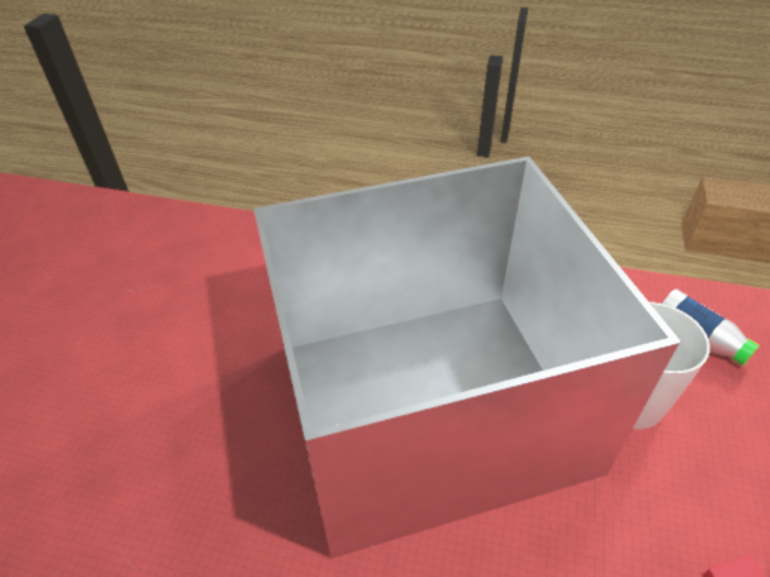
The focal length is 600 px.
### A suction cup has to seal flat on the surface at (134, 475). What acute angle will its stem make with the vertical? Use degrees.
0

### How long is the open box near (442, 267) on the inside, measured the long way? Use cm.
28.5

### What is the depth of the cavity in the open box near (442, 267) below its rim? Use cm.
21.7

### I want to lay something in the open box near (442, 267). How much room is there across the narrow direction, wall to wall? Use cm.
25.4

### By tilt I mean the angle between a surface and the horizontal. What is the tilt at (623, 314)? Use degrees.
90

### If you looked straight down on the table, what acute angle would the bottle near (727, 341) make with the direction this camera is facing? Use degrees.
40

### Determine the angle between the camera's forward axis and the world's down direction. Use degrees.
44

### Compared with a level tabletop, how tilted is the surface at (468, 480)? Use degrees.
90

